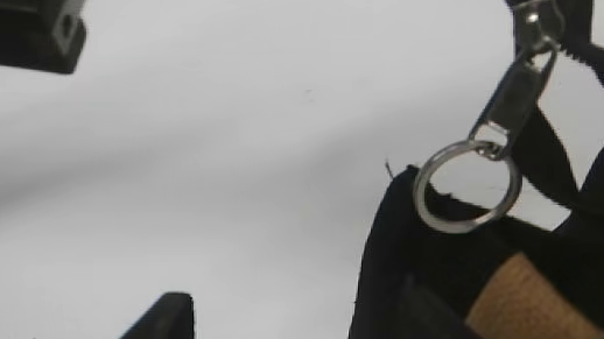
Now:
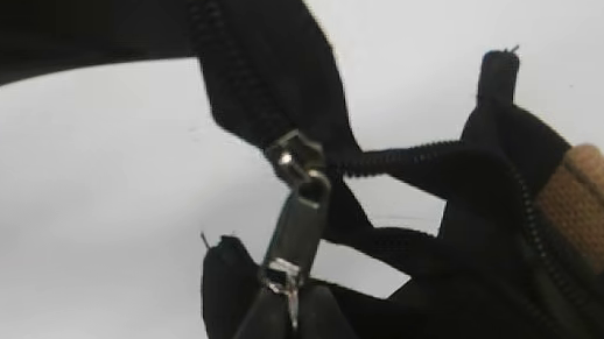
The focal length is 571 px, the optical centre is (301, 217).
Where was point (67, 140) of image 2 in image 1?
[196, 93]
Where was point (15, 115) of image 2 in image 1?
[149, 68]
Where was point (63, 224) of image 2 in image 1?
[191, 169]
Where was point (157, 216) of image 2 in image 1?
[278, 169]
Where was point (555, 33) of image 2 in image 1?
out of view
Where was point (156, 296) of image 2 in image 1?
[275, 242]
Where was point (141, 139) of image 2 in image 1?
[265, 97]
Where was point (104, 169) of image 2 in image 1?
[229, 122]
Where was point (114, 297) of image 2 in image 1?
[236, 240]
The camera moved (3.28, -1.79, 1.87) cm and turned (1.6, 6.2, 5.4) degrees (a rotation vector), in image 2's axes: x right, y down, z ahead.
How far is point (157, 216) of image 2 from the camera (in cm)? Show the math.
Match in image 1: (278, 169)
Lens distortion: small
Without the rotation = (278, 169) rotated by (-1.6, -6.2, -5.4) degrees = (212, 190)
Parallax in x = 212 - 157 = 55 px
Pixels from centre = 212 - 301 = -89 px
Depth = (focal length * move right - pixels from centre * move ahead) / parallax = (571 * 3.28 - (-89) * 1.87) / 55 = (1872.88 - (-166.43)) / 55 = 2039.31 / 55 = 37.1 cm
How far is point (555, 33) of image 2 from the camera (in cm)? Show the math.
Match in image 1: out of view, so can't triangulate
Estimated depth: about 41.6 cm
